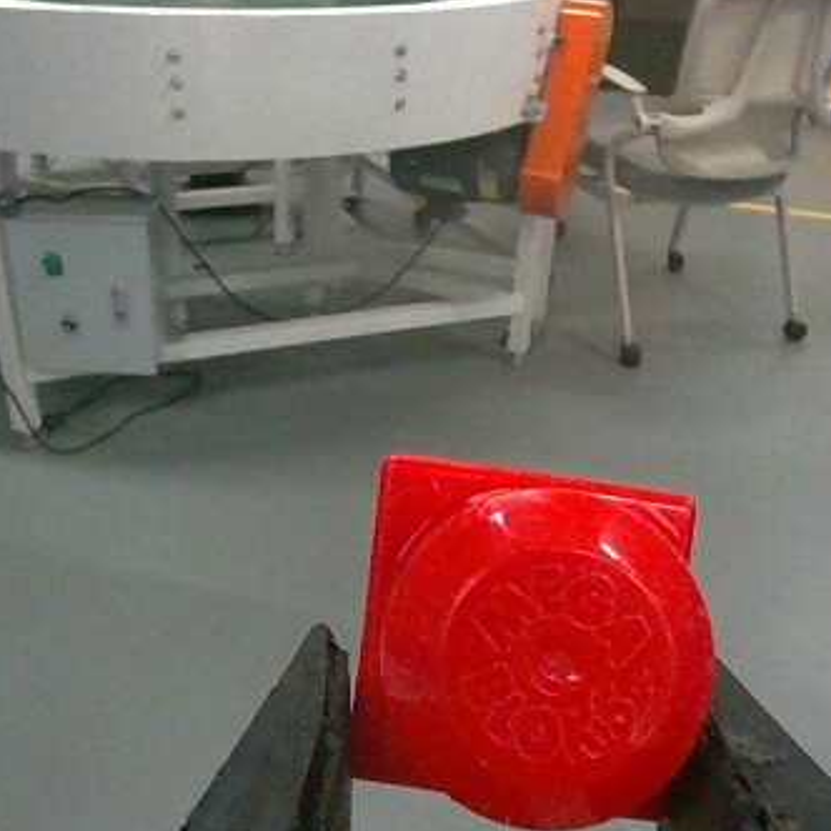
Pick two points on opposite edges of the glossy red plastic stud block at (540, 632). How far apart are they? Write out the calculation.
Physical size ≈ 2.9 cm
Edges: (518, 824), (559, 476)
Size in pixels = √((559 - 518)² + (824 - 476)²) = 350 px
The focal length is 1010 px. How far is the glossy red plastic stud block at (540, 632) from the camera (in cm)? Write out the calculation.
Depth = focal length × physical size / size in pixels = 1010 × 2.9 / 350 = 8.4 cm
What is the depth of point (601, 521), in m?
0.083
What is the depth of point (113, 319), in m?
1.877
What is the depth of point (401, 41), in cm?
168.9
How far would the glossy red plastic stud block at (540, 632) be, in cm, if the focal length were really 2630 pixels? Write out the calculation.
Depth = focal length × physical size / size in pixels = 2630 × 2.9 / 350 = 21.8 cm
